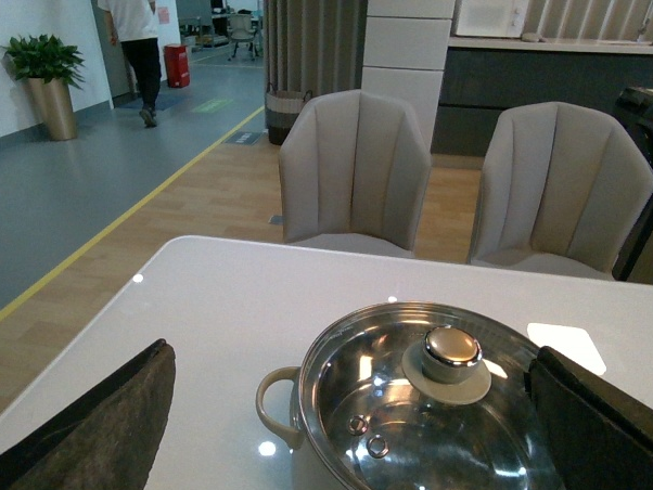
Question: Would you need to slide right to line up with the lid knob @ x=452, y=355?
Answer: Yes

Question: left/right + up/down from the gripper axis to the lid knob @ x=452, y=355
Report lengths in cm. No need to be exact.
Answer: 10 centimeters to the right, 15 centimeters down

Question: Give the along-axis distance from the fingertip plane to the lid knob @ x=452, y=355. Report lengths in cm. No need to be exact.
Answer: Around 17 centimeters

